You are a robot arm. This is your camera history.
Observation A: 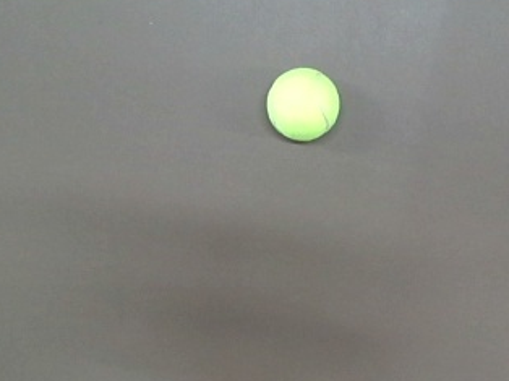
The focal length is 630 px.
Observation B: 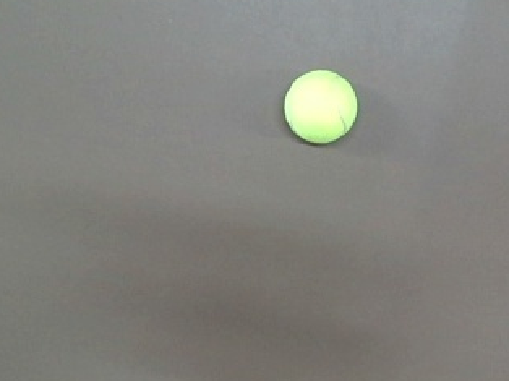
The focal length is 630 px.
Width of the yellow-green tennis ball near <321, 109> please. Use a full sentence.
The true width of the yellow-green tennis ball near <321, 109> is 0.067 m.
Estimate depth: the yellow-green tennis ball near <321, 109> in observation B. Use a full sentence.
Looking through the camera, the yellow-green tennis ball near <321, 109> in observation B is about 0.557 m away.
